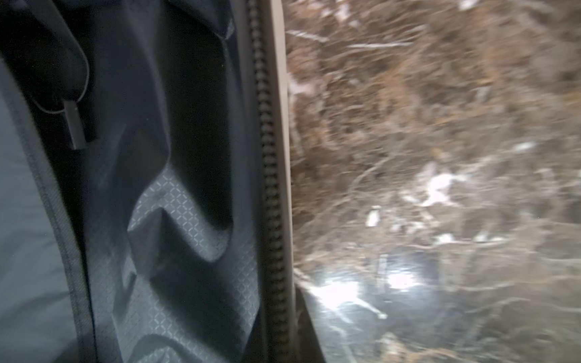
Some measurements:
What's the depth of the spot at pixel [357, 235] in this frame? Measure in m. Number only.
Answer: 0.170
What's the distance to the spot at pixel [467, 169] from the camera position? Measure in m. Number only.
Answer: 0.157
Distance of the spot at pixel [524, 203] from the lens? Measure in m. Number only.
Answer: 0.154
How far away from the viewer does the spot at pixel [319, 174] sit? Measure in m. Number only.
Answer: 0.170
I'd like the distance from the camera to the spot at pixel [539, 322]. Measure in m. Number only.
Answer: 0.159
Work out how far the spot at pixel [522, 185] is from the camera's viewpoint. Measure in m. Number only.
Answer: 0.153
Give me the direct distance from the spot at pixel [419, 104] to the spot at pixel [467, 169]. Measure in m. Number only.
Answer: 0.052
